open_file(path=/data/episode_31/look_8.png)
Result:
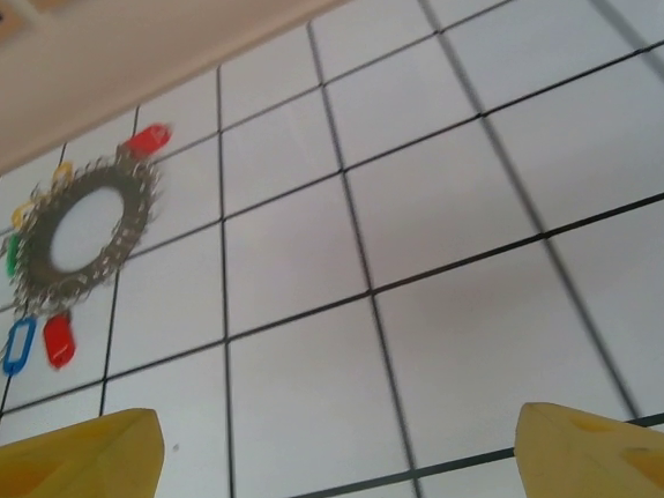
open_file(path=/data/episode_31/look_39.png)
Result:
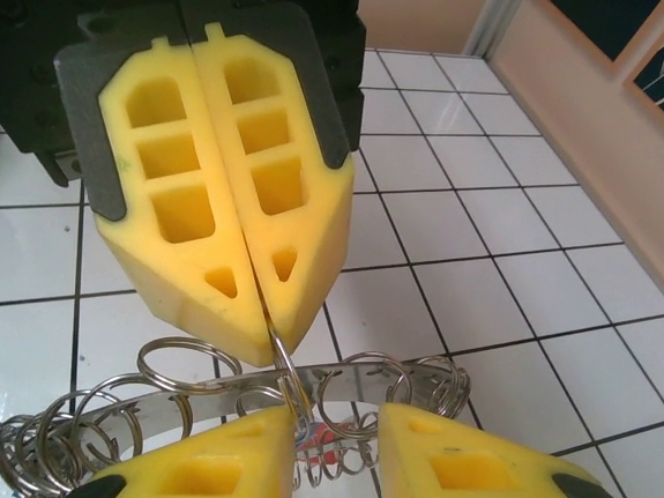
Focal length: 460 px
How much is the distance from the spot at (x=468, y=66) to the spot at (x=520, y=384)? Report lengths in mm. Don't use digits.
five hundred forty-nine millimetres
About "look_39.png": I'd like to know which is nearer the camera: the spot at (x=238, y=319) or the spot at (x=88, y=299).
the spot at (x=238, y=319)
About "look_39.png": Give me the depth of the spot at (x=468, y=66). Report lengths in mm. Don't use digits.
seven hundred fifty-three millimetres
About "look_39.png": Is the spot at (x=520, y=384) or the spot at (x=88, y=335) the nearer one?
the spot at (x=88, y=335)
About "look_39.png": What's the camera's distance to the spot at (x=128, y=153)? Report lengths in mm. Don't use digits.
eighty-five millimetres
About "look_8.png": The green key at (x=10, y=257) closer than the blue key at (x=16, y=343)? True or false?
false
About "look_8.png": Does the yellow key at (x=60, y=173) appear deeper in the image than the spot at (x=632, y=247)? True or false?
true
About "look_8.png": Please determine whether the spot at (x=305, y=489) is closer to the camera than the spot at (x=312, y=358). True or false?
true
